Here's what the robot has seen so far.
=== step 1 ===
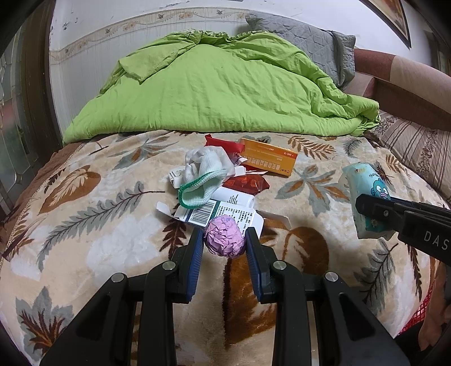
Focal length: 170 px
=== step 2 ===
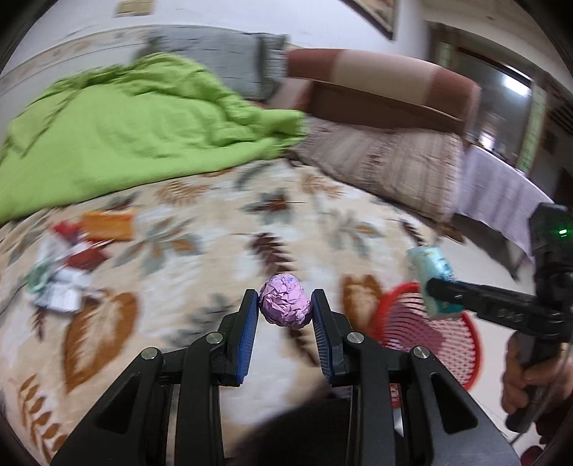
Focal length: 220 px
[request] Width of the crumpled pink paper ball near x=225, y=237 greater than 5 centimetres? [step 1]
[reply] No
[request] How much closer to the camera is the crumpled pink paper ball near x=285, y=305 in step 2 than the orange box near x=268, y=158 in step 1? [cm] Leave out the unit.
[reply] 18.3
